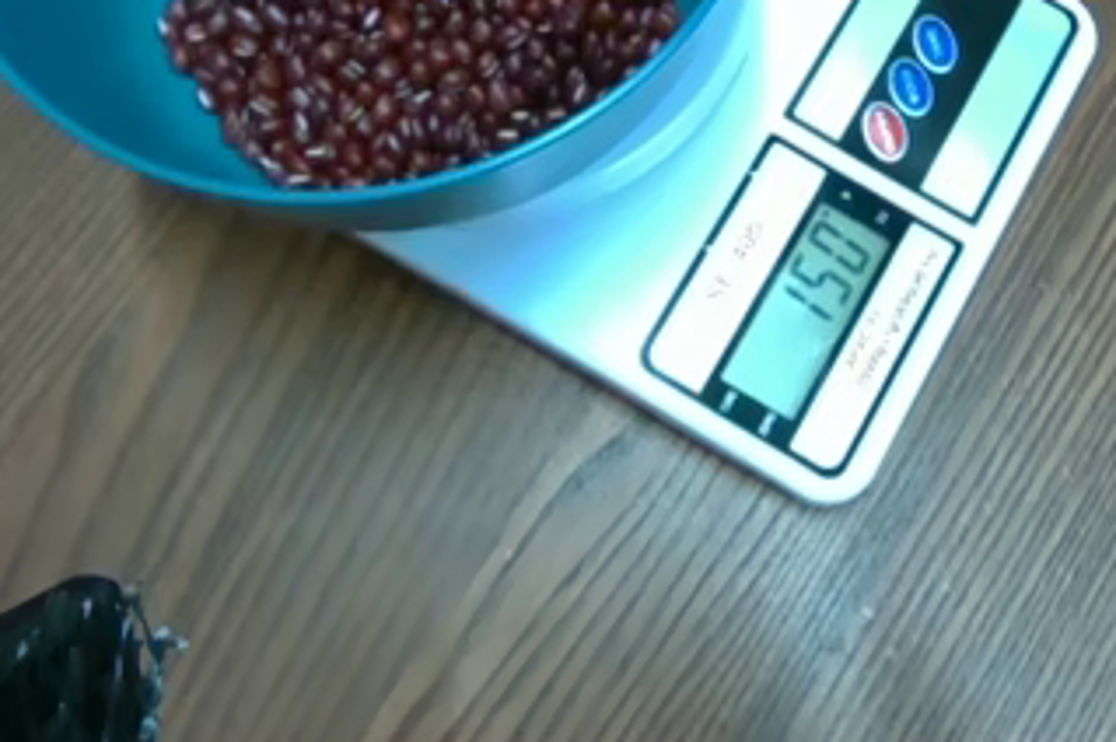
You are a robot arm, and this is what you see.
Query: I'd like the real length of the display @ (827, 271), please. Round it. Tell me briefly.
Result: 5 cm or so.
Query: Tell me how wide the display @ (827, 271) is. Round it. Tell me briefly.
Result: Roughly 2 cm.
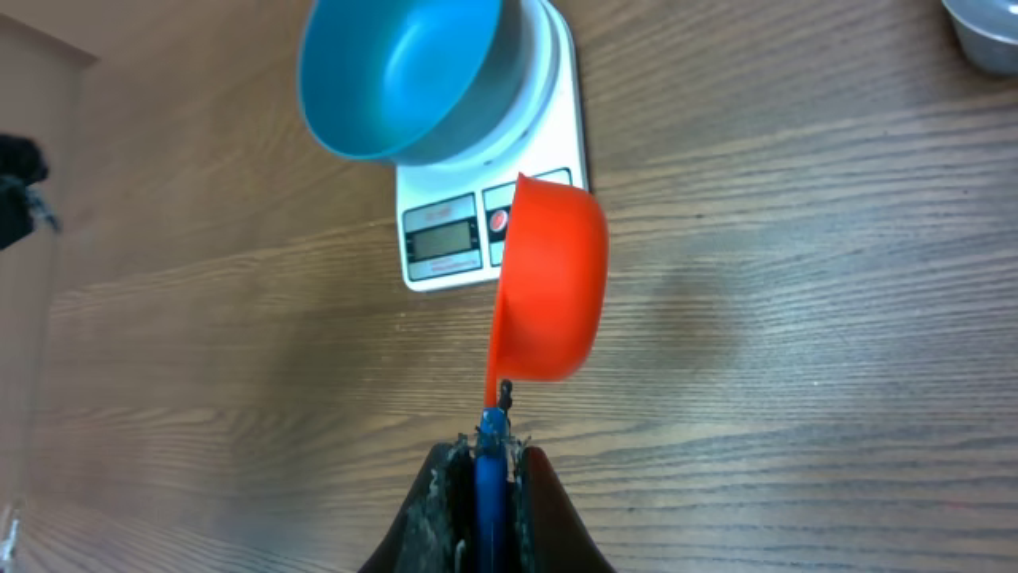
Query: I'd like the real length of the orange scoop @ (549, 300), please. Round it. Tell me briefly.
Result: 6 cm or so.
